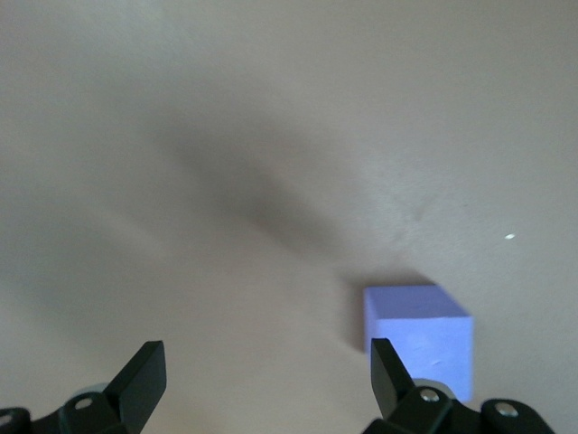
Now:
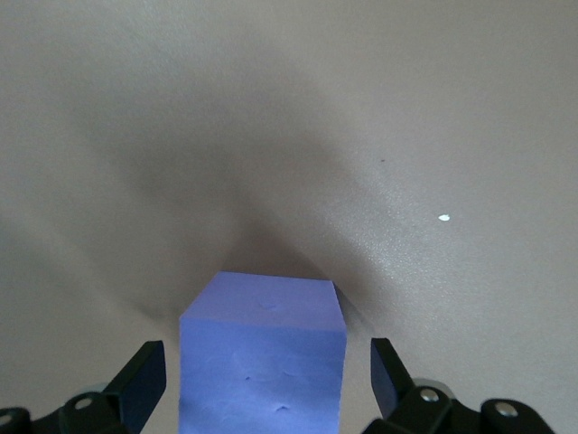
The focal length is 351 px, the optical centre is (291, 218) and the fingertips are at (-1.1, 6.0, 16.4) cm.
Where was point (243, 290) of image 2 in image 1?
[393, 299]
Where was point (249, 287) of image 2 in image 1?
[395, 296]
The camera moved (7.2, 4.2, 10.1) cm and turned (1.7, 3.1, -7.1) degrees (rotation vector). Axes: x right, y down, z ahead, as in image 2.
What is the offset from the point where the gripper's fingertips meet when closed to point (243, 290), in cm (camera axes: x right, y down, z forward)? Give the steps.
Match in image 1: (393, 299)
Lens distortion: small
Without the rotation = (393, 299) rotated by (-1.7, -3.1, 7.1) degrees = (362, 320)
Shift in x = 362 - 243 = 119 px
Pixels from centre = 362 - 291 = 71 px
Depth = (focal length * move right - pixels from centre * move ahead) / shift = (351 * 7.2 - 71 * 10.1) / 119 = (2527.2 - 717.1) / 119 = 1810.1 / 119 = 15.2 cm
Right of the camera = (x - centre x) * depth / focal length = (243 - 291) * 15.2 / 351 = -2.1 cm
Down from the camera = (y - centre y) * depth / focal length = (290 - 218) * 15.2 / 351 = 3.1 cm
From the fingertips = (right, down, depth) - fingertips = (-2.1, 3.1, 15.2) - (-1.1, 6.0, 16.4) = (-1.0, -2.9, -1.2) cm
Would the fingertips close on that exact spot? no
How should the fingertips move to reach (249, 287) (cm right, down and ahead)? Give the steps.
Match in image 1: (395, 296)
Lens distortion: small
Without the rotation = (395, 296) rotated by (-1.7, -3.1, 7.1) degrees = (364, 317)
Shift in x = 364 - 249 = 115 px
Pixels from centre = 364 - 291 = 73 px
Depth = (focal length * move right - pixels from centre * move ahead) / shift = (351 * 7.2 - 73 * 10.1) / 115 = (2527.2 - 737.3) / 115 = 1789.9 / 115 = 15.6 cm
Right of the camera = (x - centre x) * depth / focal length = (249 - 291) * 15.6 / 351 = -1.9 cm
Down from the camera = (y - centre y) * depth / focal length = (287 - 218) * 15.6 / 351 = 3.1 cm
From the fingertips = (right, down, depth) - fingertips = (-1.9, 3.1, 15.6) - (-1.1, 6.0, 16.4) = (-0.8, -2.9, -0.8) cm
Would the fingertips close on that exact spot? no
